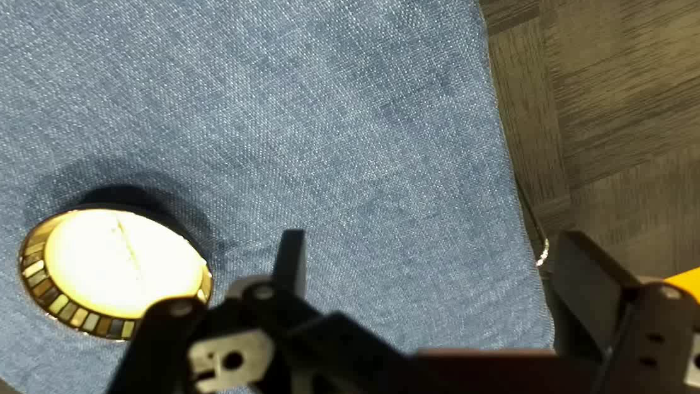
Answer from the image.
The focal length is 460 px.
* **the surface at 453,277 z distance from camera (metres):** 0.651
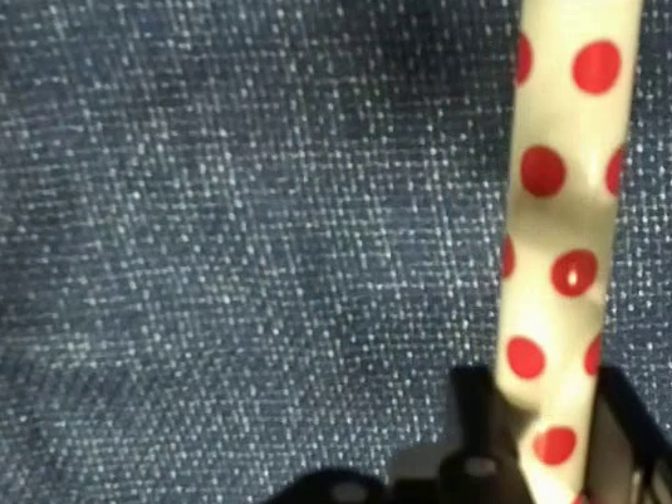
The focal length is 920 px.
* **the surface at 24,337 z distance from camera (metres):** 0.261
